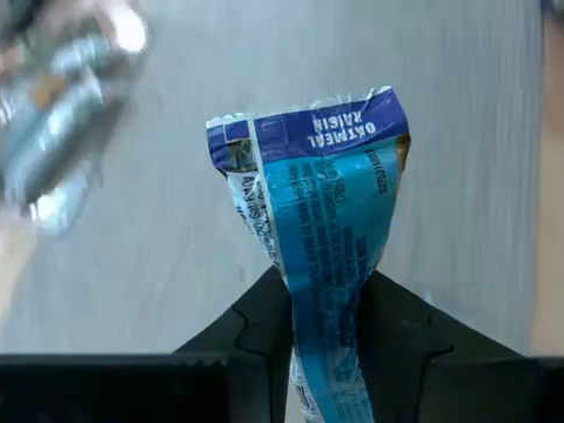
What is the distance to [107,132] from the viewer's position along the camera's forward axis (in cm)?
34.1

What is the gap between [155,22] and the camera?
378 mm

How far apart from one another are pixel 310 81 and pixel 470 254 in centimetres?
17.5

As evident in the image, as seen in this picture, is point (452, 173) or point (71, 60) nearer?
point (452, 173)

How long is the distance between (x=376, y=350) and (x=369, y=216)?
0.029 m

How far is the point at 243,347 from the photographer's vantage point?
2.39 inches

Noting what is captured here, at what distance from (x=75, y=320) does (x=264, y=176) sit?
26.6cm

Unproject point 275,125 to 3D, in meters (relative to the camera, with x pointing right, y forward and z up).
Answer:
(-0.001, 0.081, 0.018)

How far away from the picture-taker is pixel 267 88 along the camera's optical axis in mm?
310

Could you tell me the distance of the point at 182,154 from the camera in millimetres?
309

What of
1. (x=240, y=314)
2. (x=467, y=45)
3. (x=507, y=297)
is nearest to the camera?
(x=240, y=314)

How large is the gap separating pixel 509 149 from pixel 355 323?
20.8 centimetres

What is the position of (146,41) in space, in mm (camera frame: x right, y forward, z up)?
(-131, 372, 165)

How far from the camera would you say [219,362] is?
3.5cm

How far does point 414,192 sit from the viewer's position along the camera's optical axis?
246mm

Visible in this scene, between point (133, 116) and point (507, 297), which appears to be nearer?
point (507, 297)

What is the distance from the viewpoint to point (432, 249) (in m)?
0.230

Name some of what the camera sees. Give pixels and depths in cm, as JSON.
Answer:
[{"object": "bright blue granola bar", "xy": [324, 176], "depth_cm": 7.5}]
